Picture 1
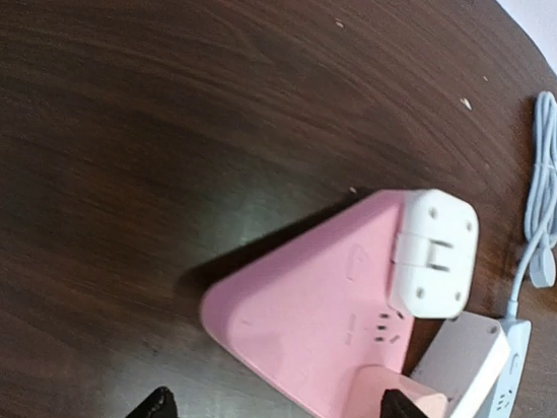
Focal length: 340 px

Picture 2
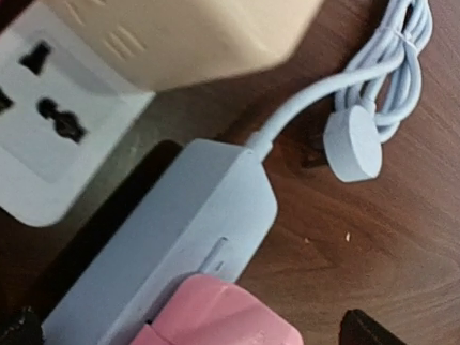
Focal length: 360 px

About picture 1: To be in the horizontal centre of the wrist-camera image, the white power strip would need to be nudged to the left.
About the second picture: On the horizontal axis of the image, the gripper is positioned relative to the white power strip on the right.
